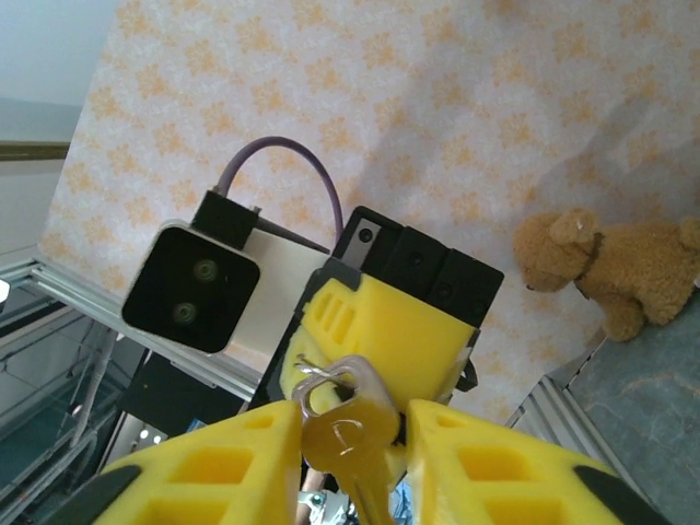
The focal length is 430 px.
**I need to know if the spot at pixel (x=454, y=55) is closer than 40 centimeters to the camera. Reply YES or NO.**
NO

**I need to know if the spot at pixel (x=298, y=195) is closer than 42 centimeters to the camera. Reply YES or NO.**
NO

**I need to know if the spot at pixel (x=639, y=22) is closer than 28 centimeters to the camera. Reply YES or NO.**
NO

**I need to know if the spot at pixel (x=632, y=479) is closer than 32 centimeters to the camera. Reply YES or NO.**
NO

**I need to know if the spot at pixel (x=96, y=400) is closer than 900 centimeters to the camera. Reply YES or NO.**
YES

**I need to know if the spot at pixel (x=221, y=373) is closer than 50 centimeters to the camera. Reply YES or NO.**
NO

